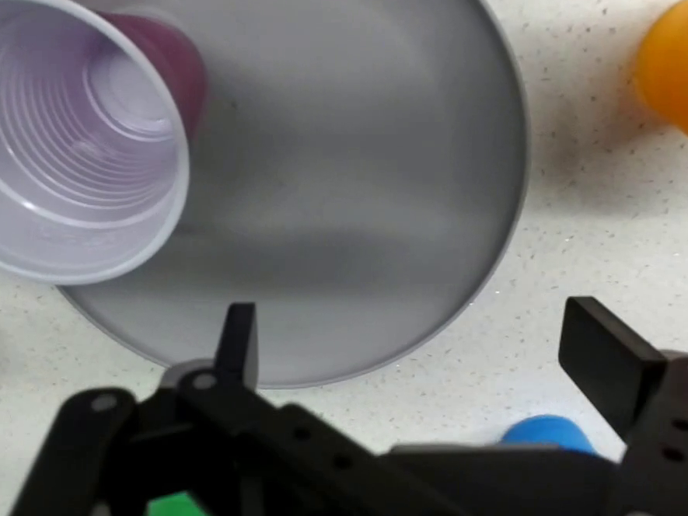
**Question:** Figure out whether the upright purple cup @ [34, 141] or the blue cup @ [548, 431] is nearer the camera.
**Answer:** The upright purple cup

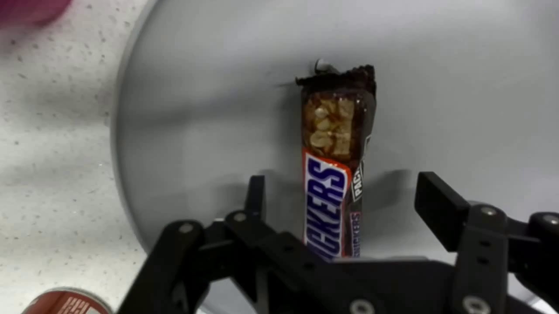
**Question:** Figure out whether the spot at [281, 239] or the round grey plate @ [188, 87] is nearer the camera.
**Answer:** The spot at [281, 239]

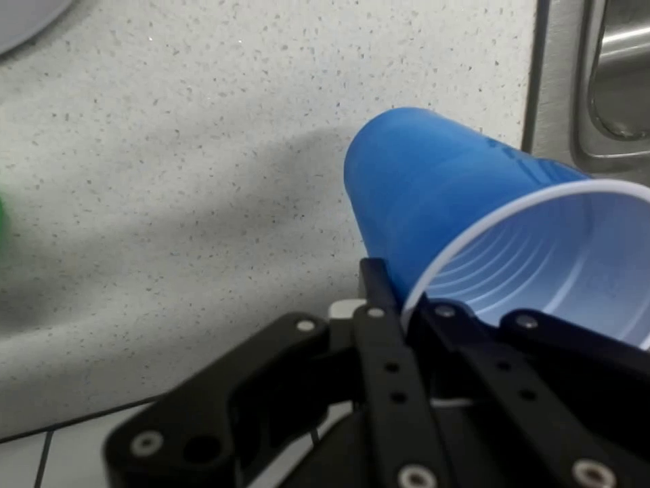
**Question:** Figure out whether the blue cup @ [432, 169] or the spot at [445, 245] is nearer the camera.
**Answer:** The spot at [445, 245]

